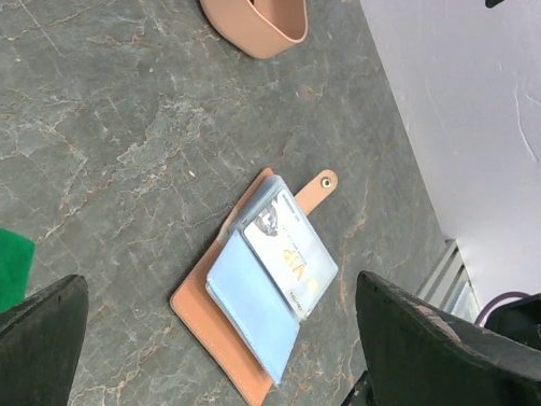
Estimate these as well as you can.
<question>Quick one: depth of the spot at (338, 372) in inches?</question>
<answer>Roughly 15.8 inches</answer>
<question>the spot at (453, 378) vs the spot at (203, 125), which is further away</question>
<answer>The spot at (203, 125)</answer>
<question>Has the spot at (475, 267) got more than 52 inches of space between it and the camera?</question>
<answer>No</answer>
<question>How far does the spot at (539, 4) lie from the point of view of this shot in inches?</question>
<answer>Roughly 24.4 inches</answer>
